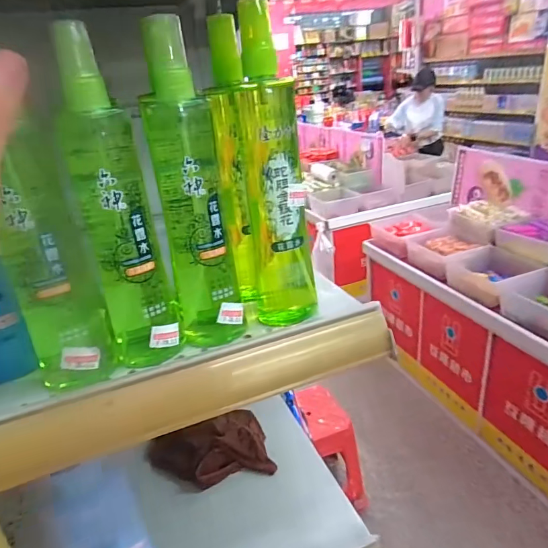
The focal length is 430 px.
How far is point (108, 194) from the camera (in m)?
0.251
